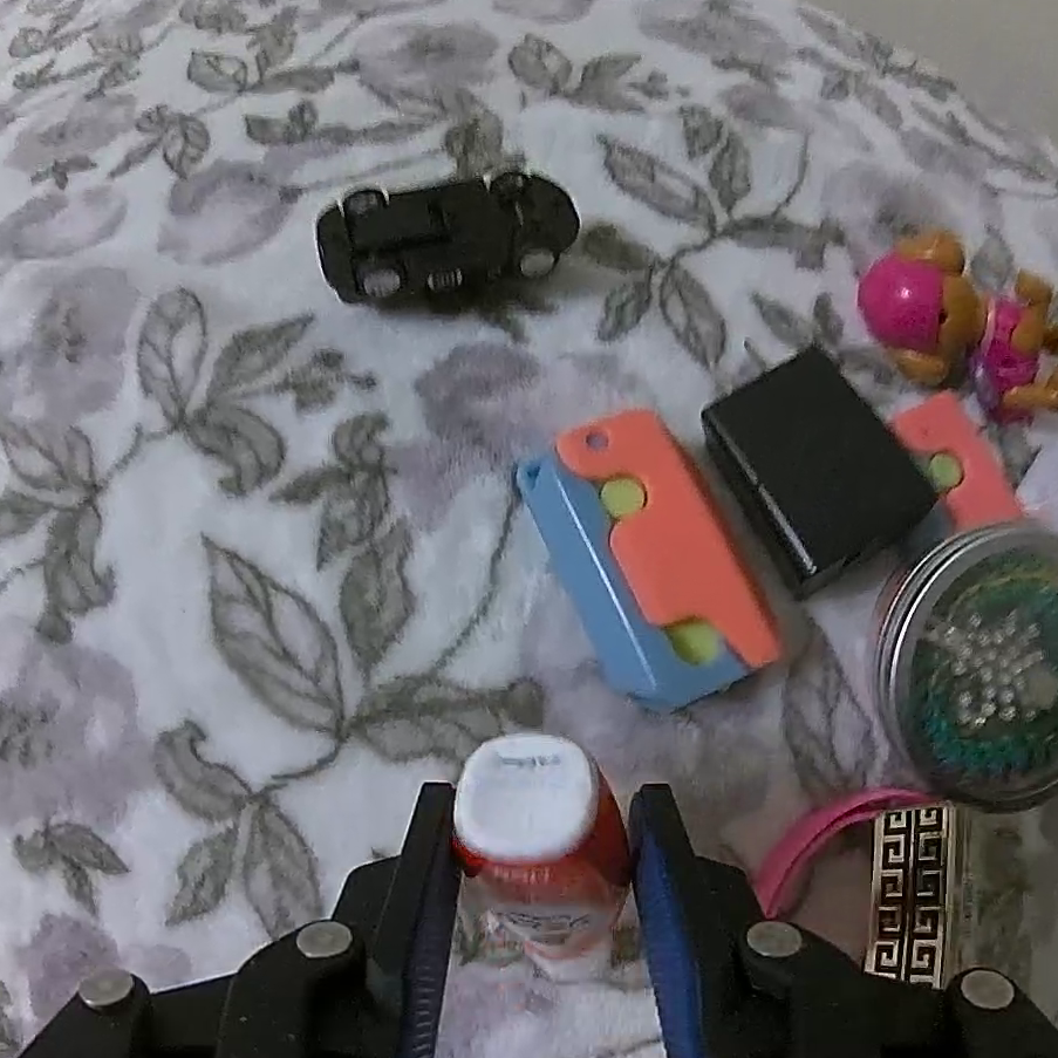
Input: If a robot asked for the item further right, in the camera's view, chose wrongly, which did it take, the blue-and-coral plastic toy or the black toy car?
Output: The black toy car.
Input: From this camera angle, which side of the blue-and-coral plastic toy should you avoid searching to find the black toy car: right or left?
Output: Right.
